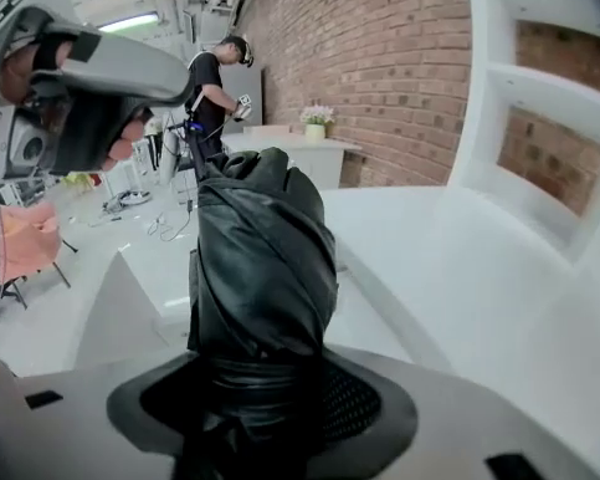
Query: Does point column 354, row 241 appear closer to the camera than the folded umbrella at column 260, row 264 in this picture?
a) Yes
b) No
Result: b
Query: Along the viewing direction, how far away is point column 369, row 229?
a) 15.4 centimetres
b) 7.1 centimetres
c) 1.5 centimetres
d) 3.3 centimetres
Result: a
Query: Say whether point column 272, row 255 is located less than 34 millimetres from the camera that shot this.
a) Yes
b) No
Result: b
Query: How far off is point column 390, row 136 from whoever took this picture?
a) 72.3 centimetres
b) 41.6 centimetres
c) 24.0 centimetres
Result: a
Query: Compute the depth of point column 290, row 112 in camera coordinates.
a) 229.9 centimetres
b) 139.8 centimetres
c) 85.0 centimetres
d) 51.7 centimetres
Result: b
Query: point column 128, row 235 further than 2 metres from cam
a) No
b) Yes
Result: a
